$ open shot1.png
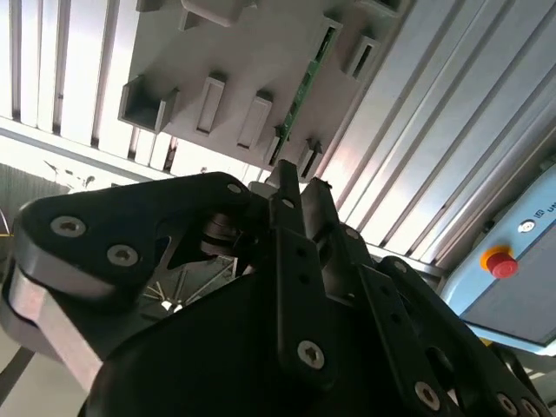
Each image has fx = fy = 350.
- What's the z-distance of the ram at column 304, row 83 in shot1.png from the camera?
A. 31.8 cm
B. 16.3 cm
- A
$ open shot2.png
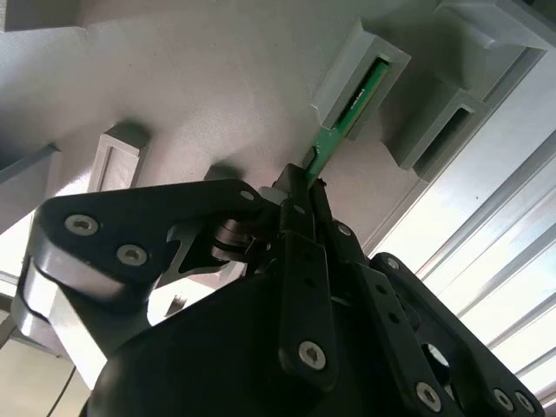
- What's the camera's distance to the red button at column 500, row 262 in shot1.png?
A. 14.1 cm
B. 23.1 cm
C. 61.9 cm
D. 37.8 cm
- D
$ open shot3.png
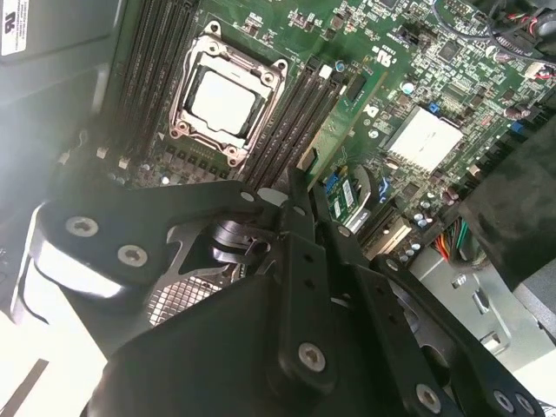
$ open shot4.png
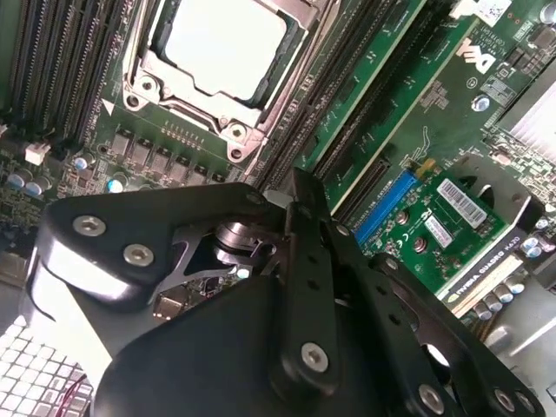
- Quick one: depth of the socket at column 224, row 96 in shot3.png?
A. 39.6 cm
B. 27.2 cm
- B
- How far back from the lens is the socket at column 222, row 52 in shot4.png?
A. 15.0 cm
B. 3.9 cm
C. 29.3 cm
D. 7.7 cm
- A
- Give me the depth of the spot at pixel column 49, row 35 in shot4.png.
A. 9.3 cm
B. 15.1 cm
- B
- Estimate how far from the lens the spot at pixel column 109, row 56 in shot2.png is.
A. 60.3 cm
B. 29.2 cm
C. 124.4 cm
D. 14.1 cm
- D
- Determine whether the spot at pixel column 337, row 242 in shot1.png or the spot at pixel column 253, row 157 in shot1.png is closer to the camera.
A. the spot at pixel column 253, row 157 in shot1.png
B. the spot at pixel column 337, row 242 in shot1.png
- B
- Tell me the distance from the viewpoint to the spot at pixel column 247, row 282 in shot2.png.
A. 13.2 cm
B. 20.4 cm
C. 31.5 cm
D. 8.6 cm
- D
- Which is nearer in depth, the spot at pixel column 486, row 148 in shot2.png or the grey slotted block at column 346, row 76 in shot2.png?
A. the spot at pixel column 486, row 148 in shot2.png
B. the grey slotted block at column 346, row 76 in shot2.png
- B
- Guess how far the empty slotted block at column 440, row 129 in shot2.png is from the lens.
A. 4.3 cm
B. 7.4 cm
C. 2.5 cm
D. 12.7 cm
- D
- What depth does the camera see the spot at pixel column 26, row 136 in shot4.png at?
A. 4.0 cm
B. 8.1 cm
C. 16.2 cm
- C
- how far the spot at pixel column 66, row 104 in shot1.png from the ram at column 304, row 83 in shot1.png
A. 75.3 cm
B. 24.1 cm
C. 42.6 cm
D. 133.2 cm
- B
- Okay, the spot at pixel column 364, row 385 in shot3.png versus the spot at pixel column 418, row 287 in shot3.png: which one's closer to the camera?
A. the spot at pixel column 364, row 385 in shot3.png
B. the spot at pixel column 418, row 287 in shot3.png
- A
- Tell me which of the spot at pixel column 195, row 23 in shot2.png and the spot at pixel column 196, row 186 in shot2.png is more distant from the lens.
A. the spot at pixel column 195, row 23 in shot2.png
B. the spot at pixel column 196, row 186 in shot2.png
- A
